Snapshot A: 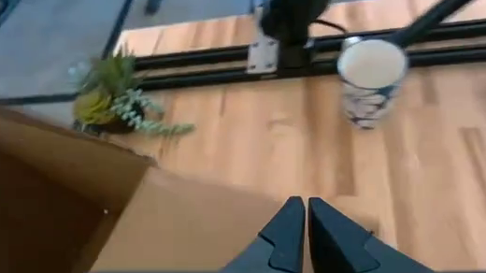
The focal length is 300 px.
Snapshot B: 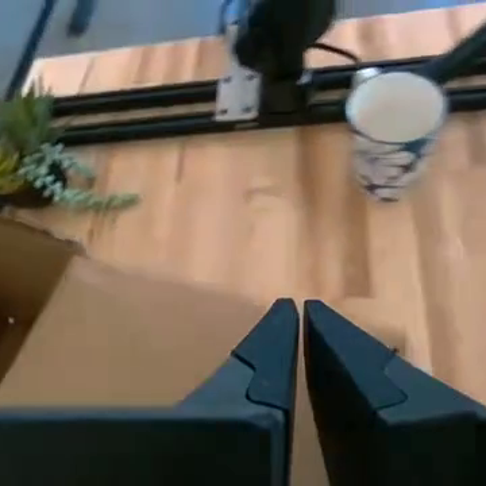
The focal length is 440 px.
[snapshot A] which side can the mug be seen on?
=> right
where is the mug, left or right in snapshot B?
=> right
